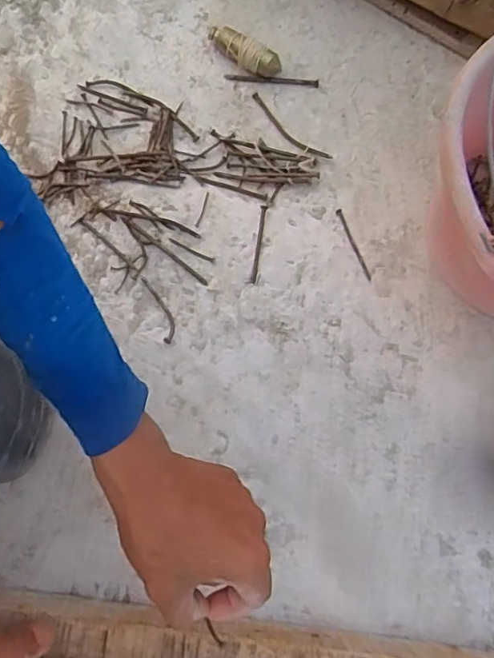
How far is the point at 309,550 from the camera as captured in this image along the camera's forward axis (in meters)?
0.47

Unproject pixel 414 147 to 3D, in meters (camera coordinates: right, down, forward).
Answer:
(0.165, -0.181, 0.515)

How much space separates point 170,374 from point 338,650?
0.797 feet

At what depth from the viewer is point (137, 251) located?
48.9 cm

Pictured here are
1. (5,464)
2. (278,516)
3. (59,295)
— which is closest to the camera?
(59,295)

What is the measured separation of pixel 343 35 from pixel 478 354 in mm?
344

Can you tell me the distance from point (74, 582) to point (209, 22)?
0.54 metres

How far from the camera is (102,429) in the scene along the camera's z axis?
1.034 ft

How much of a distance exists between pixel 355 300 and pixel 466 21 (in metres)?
0.29

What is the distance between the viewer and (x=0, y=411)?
0.43m

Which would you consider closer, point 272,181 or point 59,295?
point 59,295

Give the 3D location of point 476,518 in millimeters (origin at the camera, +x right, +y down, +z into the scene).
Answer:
(194, 158, 480)

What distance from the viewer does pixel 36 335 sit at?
30.1 centimetres

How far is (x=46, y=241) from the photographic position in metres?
0.30

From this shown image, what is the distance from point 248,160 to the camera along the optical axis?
1.653 ft

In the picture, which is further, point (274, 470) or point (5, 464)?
point (274, 470)

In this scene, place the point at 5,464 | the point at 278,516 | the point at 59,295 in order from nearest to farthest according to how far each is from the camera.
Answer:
the point at 59,295, the point at 5,464, the point at 278,516

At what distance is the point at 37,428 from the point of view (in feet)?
1.40

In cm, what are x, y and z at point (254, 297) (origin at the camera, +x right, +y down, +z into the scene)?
(0.6, -3.0, 49.1)

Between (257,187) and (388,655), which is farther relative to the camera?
(257,187)

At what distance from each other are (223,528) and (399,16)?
0.51 meters

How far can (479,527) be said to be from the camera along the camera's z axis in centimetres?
47.9

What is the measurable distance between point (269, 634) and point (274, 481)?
0.11 metres
